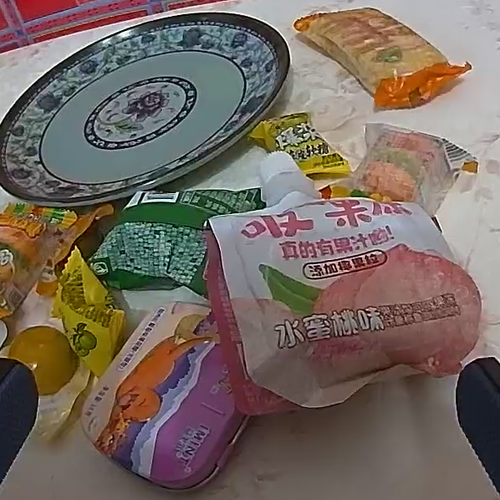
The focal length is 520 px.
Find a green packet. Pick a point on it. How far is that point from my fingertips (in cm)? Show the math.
Where the fingertips would meet: at (254, 355), depth ≈ 12.9 cm
Green packet: at (156, 239), depth ≈ 17.7 cm
Forward = object depth - fingertip depth = 17.7 - 12.9 = 4.8 cm
Right of the fingertips ≈ -3.3 cm
Down from the fingertips ≈ -2.7 cm
Total distance = √(forward² + right² + down²) = √(4.8² + (-3.3)² + (-2.7)²) = 6.4 cm
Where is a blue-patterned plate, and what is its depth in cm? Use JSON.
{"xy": [133, 111], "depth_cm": 28.3}
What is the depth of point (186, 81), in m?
0.292
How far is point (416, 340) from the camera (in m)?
0.125
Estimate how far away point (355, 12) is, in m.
0.283
